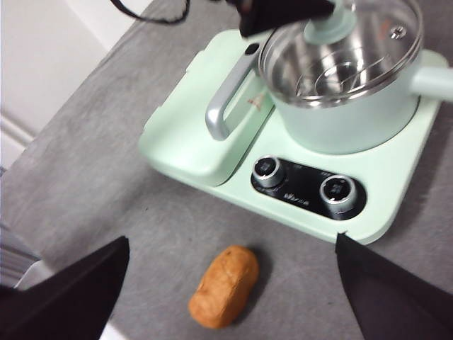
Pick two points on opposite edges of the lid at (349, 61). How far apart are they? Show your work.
True size ~ 7.9 cm
Endpoints: (328, 18), (366, 94)
Apparent size = sqrt((366 - 328)**2 + (94 - 18)**2) = 85 px
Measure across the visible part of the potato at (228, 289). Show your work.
True size ~ 5.6 cm
Endpoints: (203, 275), (246, 299)
Apparent size = sqrt((246 - 203)**2 + (299 - 275)**2) = 49 px
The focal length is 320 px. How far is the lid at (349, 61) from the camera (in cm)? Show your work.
Depth = focal length * true size / apparent size = 320 * 7.9 / 85 = 29.7 cm
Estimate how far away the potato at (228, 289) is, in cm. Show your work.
Depth = focal length * true size / apparent size = 320 * 5.6 / 49 = 36.6 cm
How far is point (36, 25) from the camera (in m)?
1.37
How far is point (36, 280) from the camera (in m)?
0.54
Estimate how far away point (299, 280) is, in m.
0.36
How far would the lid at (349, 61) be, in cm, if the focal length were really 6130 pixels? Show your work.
Depth = focal length * true size / apparent size = 6130 * 7.9 / 85 = 569.7 cm
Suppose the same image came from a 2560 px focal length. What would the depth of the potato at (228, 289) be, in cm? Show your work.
Depth = focal length * true size / apparent size = 2560 * 5.6 / 49 = 292.6 cm
